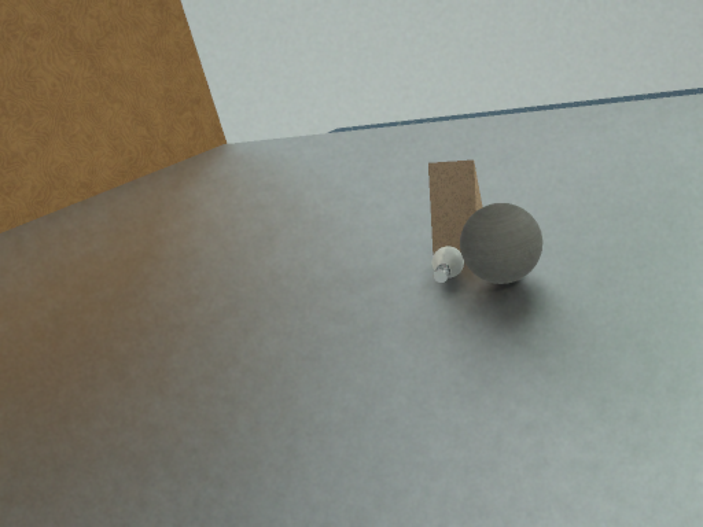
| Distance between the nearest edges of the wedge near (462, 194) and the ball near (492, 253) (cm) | 3.9 |
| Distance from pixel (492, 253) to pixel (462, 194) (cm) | 12.6 |
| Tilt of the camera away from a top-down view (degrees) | 69 |
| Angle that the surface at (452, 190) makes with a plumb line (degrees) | 16 |
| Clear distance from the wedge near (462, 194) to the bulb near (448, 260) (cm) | 3.3 |
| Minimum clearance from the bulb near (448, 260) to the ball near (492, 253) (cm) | 1.1 |
